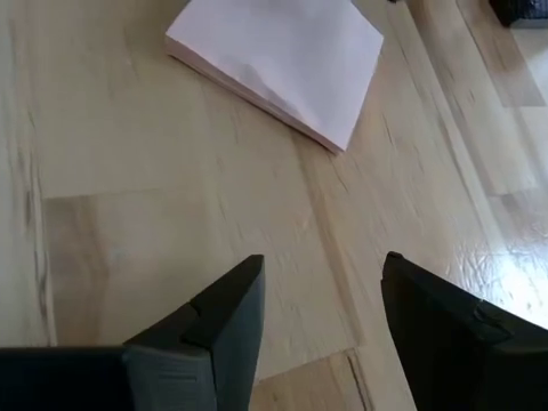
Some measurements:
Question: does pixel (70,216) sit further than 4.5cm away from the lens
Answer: Yes.

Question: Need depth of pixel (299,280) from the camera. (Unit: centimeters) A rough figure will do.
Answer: 13cm.

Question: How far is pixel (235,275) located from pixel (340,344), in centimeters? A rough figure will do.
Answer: 5cm.

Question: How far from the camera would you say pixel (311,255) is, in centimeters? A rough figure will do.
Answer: 13cm.

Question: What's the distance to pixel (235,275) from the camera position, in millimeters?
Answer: 89mm.

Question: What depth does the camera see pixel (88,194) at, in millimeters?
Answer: 112mm.

